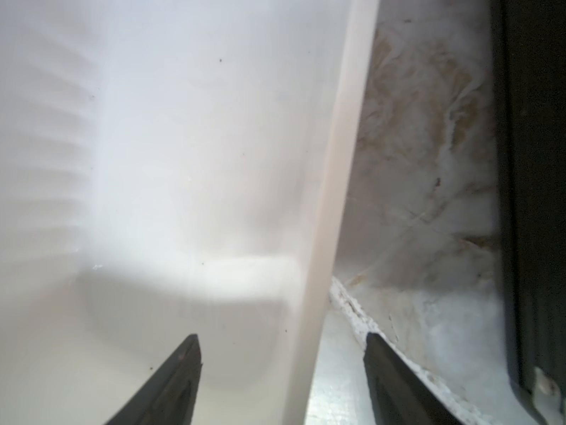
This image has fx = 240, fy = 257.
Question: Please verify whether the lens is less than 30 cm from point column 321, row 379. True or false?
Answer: True

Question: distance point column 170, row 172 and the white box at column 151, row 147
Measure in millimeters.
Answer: Around 17 mm, point to point.

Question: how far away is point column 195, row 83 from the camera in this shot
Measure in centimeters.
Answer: Maybe 12.8 cm.

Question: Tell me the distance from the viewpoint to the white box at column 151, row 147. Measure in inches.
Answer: Roughly 5.2 in from the viewpoint.

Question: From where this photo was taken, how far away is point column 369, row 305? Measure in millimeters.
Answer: Around 117 mm.

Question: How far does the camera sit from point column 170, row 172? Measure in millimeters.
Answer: Its depth is about 133 mm.

